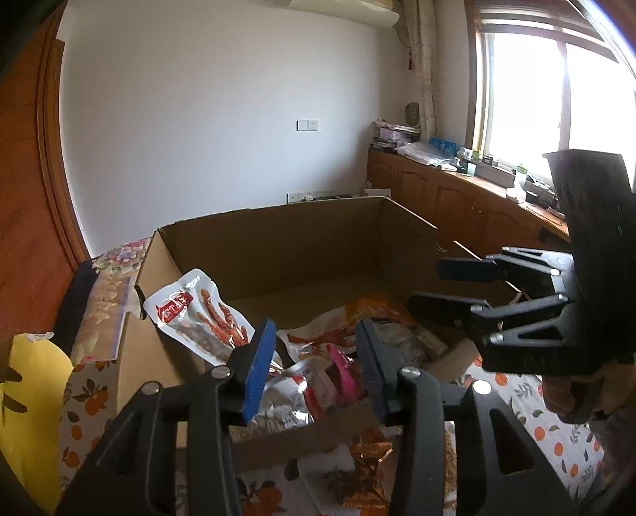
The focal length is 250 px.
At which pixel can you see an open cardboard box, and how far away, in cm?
[318,242], 32.3 cm

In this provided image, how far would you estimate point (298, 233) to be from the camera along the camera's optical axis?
30.5 cm

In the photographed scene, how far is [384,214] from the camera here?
333 millimetres

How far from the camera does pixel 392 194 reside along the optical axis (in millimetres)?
1863

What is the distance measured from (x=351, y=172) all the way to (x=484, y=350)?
2.150 metres

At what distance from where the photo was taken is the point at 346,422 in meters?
0.111

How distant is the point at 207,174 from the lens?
1.567 metres

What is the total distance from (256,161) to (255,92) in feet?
1.771

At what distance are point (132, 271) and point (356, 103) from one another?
1.965 metres

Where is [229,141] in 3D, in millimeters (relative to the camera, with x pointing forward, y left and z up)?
(1509, 621, 866)

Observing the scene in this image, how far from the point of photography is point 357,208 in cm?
31.8

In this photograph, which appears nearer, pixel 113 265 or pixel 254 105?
pixel 113 265

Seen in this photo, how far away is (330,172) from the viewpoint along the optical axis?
197.7 cm

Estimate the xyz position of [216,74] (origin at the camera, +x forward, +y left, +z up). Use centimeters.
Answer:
(118.5, 67.6, 128.9)

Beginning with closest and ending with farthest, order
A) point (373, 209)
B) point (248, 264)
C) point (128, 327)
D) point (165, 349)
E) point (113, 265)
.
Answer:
1. point (128, 327)
2. point (165, 349)
3. point (248, 264)
4. point (373, 209)
5. point (113, 265)

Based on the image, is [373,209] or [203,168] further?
[203,168]

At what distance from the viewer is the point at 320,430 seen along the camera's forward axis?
0.103 m

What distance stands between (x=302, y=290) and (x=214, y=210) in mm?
1645
